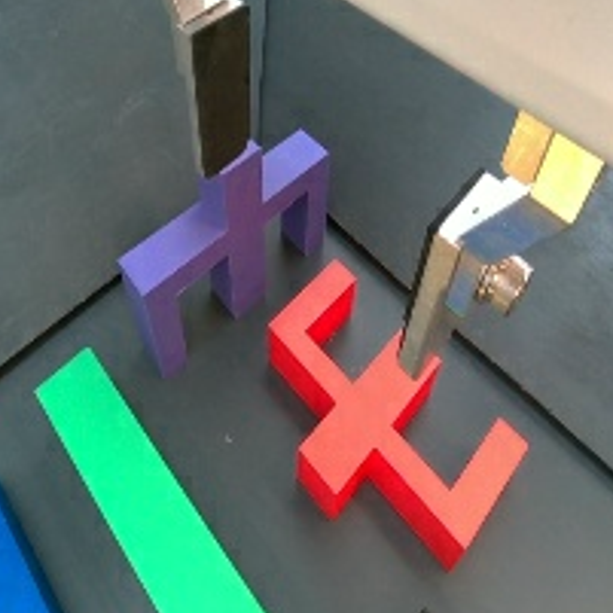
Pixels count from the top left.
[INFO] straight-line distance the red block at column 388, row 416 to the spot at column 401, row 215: 13.4 centimeters
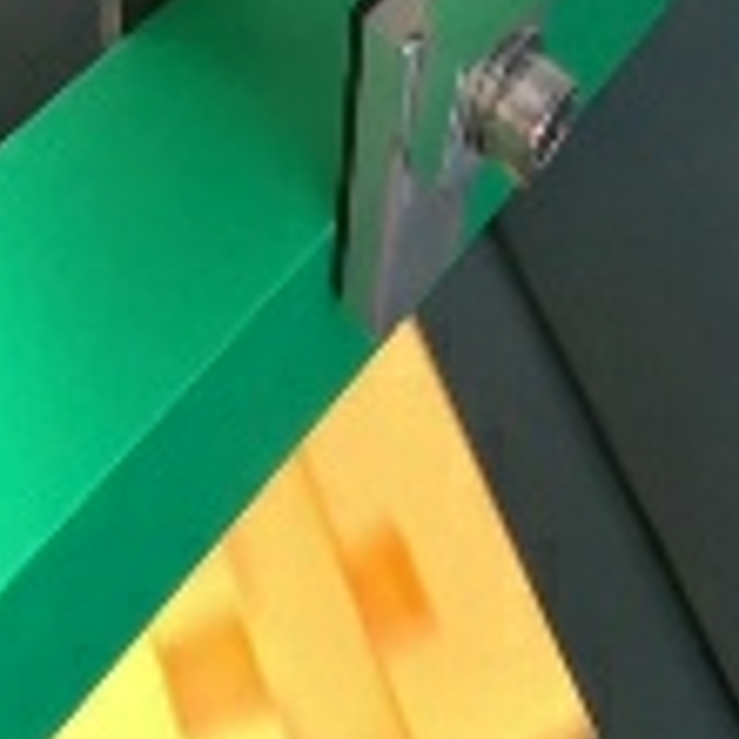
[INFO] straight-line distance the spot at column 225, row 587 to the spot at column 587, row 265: 20.4 centimeters
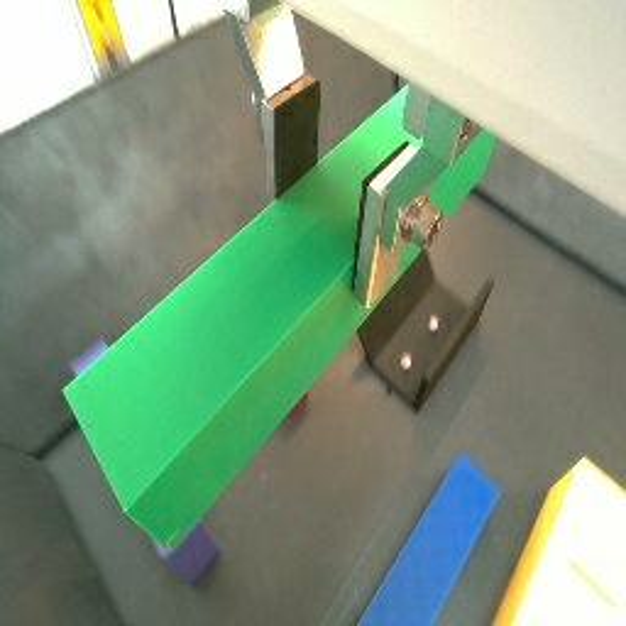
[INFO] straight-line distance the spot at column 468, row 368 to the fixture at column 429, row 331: 4.8 centimeters
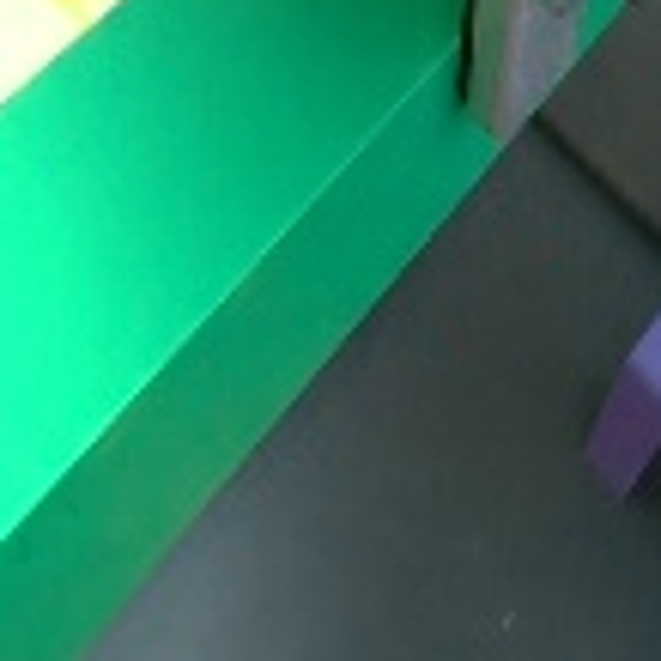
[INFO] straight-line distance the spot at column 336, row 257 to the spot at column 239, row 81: 2.6 centimeters
